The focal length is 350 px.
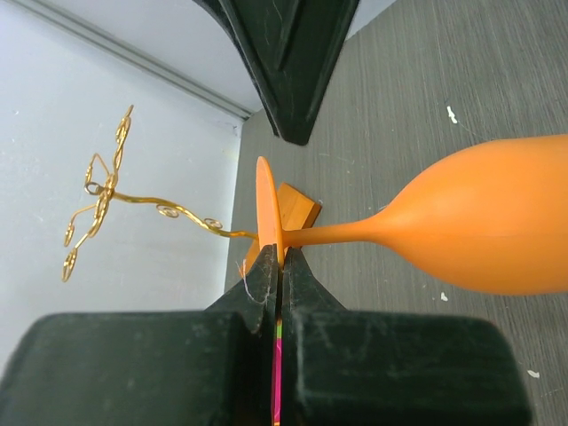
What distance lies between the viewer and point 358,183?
553 millimetres

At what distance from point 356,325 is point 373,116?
22.69 inches

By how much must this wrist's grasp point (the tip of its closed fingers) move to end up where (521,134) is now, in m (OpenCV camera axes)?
(0.263, -0.105, 0.228)

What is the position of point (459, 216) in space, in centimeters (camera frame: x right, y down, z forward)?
(6.4, 0.1, 12.6)

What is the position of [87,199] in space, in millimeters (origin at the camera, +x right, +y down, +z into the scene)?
(-391, -30, 685)

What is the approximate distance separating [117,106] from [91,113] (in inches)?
2.38

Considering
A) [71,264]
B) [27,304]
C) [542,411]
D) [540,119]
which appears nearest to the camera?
[542,411]

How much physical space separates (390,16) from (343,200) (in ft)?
1.103

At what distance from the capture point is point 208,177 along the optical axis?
0.876 m

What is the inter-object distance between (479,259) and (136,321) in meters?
0.126

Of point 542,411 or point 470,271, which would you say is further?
point 542,411

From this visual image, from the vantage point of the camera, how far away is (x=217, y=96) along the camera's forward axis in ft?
3.062

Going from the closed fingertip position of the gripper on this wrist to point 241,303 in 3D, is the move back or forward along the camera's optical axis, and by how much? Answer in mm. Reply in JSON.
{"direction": "back", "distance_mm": 64}

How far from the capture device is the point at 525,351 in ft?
1.055

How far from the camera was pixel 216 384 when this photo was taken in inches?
1.30

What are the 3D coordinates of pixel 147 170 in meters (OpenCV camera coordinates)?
(-0.307, -0.098, 0.779)

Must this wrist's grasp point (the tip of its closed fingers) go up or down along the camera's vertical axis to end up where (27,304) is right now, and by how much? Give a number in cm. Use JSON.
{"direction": "down", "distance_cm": 13.6}

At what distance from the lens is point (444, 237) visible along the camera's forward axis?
5.10 inches

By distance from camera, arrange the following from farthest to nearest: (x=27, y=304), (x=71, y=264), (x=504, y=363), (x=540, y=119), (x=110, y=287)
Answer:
(x=110, y=287)
(x=27, y=304)
(x=71, y=264)
(x=540, y=119)
(x=504, y=363)

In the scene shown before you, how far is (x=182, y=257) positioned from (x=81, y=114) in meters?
0.366

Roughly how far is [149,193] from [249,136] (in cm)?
29.3

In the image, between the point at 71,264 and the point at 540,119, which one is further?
the point at 71,264

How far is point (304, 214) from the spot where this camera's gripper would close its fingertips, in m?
0.456

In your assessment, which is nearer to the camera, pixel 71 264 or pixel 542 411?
pixel 542 411

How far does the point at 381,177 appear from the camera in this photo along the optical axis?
20.38 inches

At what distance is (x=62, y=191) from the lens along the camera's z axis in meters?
0.661

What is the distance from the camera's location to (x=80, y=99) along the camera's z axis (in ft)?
2.370
